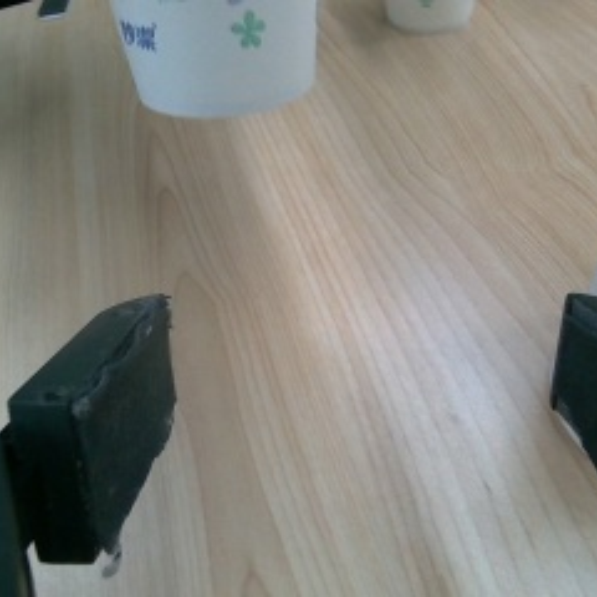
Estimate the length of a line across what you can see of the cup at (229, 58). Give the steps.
Real span ≈ 5.0 cm
Endpoints: (128, 58), (314, 58)
Span in the image = 314 − 128 = 186 px
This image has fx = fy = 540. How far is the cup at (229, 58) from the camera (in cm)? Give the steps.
Depth = focal length × real span ÷ span in the image = 540 × 5.0 ÷ 186 = 14.5 cm
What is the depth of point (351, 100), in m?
0.301
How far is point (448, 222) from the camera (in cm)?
24.1
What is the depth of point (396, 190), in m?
0.257
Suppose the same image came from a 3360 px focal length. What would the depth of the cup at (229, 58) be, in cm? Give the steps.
Depth = focal length × real span ÷ span in the image = 3360 × 5.0 ÷ 186 = 90.3 cm
